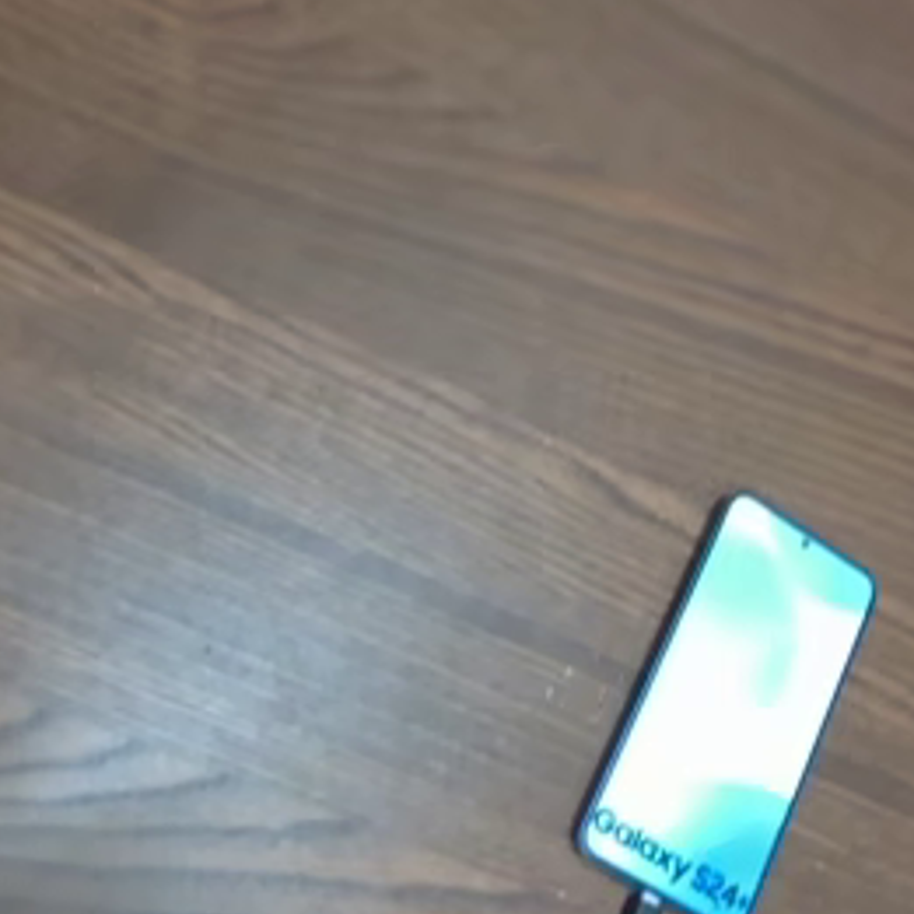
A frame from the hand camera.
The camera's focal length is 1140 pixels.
Could you estimate how far the phone is from the camera? Roughly is fine. Say it as you would aloud.
Four hundred thirty-three millimetres

Need to know how long the phone is before moving on. Roughly is fine. Say it as you would aloud.
One hundred fifty-four millimetres

